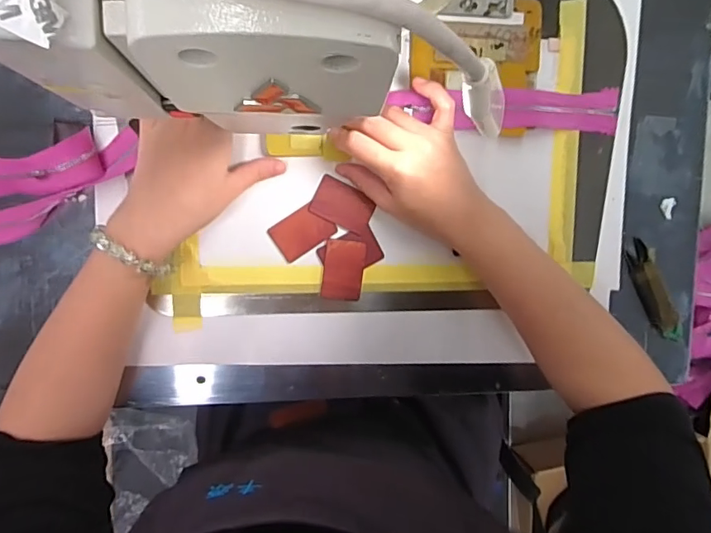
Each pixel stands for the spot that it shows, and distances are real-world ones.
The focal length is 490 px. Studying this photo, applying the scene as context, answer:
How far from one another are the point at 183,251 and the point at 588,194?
1.199 feet

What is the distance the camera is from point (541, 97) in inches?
16.84

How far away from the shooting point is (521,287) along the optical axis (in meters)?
0.39

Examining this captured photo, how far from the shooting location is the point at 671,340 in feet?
1.55

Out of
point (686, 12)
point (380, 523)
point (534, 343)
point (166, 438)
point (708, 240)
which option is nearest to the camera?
point (380, 523)

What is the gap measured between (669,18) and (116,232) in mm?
504

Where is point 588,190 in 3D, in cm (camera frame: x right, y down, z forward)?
(21.3, -7.0, 45.5)

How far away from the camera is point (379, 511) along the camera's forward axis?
0.33 metres

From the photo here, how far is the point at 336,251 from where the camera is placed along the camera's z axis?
0.42 meters

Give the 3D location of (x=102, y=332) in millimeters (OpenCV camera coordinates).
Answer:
(-182, 48, 347)

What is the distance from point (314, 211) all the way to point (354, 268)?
0.195 feet

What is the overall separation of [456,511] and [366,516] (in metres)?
0.06

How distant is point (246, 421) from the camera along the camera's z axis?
590 mm

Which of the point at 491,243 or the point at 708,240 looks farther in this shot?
the point at 708,240

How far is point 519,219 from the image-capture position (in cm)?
44.9

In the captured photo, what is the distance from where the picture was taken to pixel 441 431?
58.1 cm

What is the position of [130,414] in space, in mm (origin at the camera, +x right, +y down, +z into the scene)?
(-259, 170, 553)

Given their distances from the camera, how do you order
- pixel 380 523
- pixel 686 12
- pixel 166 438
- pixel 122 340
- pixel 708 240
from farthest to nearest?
pixel 708 240
pixel 166 438
pixel 686 12
pixel 122 340
pixel 380 523

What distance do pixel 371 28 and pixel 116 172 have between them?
1.015 feet

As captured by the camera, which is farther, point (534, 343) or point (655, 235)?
point (655, 235)

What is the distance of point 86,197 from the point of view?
1.329 feet

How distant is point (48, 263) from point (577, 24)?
1.628 feet

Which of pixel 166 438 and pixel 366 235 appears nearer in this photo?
pixel 366 235
